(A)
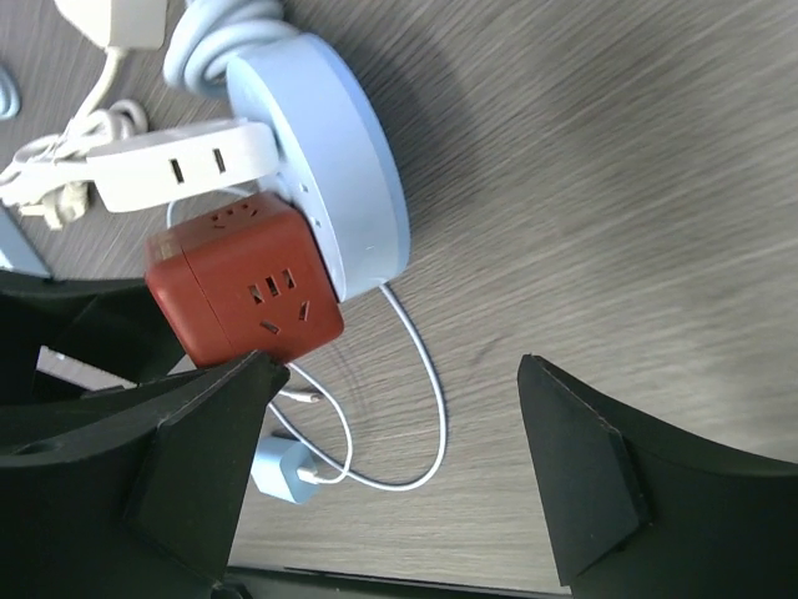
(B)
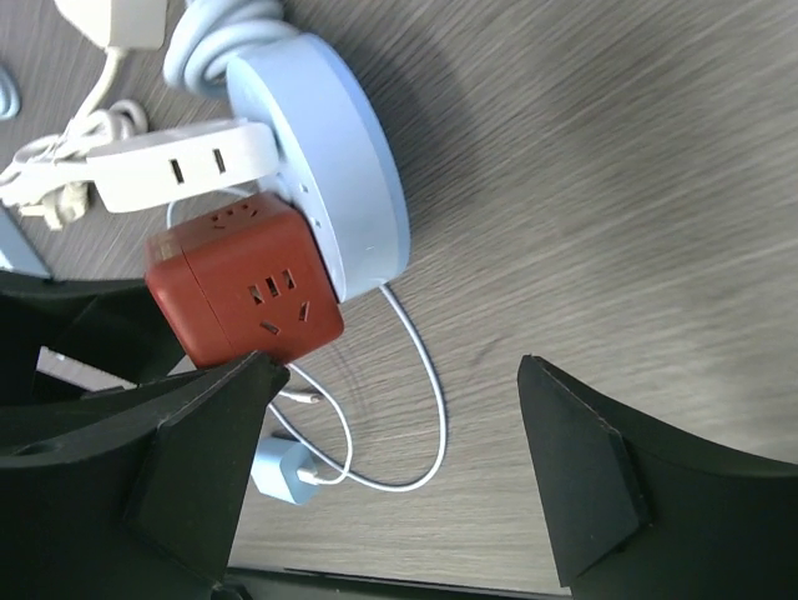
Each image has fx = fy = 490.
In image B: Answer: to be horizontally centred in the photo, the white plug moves right.
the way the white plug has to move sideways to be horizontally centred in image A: right.
